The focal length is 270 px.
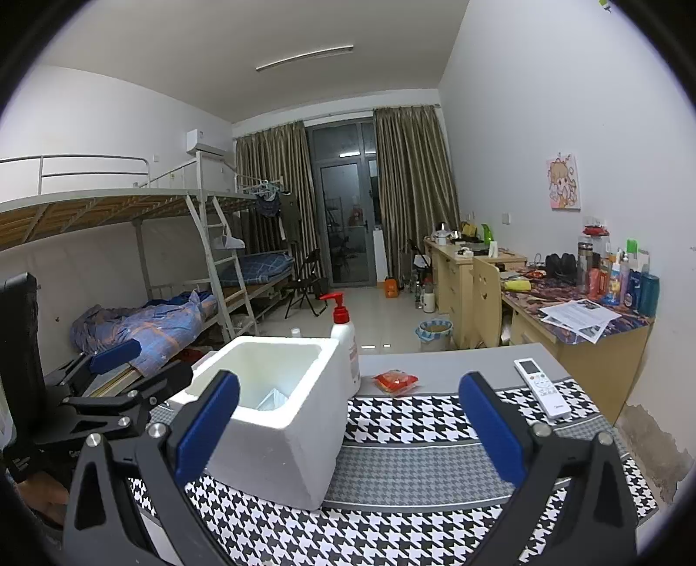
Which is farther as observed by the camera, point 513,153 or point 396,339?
point 396,339

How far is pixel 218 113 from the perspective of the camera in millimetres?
3081

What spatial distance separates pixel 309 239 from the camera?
3969 mm

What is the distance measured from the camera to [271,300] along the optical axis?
3470mm

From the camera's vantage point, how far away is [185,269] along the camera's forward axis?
2815mm

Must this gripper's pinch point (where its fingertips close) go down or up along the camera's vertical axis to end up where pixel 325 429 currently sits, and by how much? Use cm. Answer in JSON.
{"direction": "down", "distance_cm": 12.1}

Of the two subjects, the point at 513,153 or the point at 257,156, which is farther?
the point at 257,156

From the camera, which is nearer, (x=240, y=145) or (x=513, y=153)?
(x=513, y=153)

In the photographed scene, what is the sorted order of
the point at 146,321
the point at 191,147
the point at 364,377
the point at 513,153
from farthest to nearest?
the point at 191,147 > the point at 513,153 > the point at 146,321 > the point at 364,377

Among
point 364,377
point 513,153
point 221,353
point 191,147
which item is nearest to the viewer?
point 221,353

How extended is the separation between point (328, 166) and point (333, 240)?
3.954 feet

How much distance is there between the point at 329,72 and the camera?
260.1 cm

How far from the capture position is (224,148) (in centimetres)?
347.6

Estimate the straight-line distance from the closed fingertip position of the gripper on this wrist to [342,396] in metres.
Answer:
0.250

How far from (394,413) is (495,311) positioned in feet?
2.777

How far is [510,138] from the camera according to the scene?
1.510 metres

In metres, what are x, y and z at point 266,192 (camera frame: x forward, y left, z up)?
(2.970, 1.006, 1.265)

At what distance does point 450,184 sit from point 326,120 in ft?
7.023

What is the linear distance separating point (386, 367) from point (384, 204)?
3463 millimetres

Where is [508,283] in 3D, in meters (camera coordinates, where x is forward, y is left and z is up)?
(0.988, -0.679, 0.055)

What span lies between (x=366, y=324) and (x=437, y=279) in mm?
898

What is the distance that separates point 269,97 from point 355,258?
115.22 inches

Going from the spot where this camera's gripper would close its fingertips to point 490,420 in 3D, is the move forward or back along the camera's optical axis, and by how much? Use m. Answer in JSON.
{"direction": "back", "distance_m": 0.049}

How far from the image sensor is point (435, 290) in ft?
9.515

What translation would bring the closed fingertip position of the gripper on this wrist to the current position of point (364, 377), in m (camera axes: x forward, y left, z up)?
(0.417, -0.032, -0.133)

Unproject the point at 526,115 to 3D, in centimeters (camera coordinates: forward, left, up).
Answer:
(117.4, -119.4, 121.5)

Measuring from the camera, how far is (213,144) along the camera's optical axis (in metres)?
3.195
